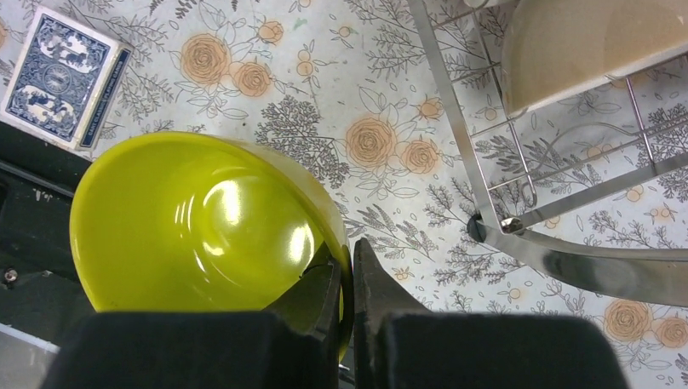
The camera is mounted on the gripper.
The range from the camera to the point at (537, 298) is 29.9 cm.
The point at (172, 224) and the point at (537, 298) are 28.2 cm apart.
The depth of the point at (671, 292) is 12.8 cm.
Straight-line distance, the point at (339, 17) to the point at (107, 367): 29.9 cm.
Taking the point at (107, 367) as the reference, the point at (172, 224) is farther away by 14.1 cm.
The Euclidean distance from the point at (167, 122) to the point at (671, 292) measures 32.5 cm.
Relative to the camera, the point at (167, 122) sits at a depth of 29.9 cm.
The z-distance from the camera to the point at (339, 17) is 28.8 cm.
